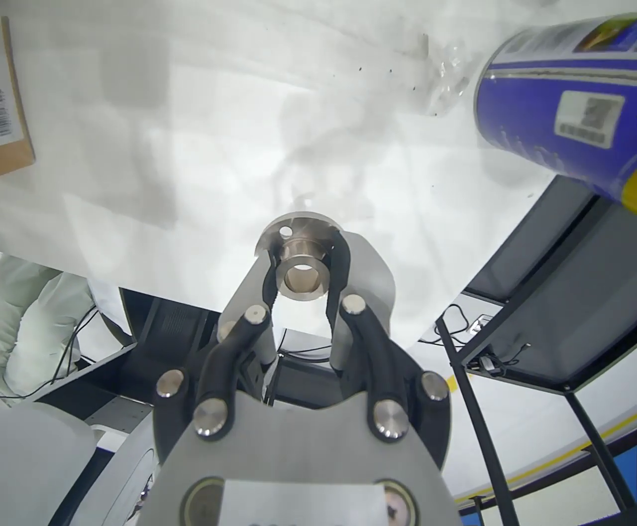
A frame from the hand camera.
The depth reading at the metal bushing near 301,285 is 12.9 cm.
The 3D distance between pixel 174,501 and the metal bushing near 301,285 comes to 9.5 cm.
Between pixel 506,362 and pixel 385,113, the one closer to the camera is pixel 385,113.
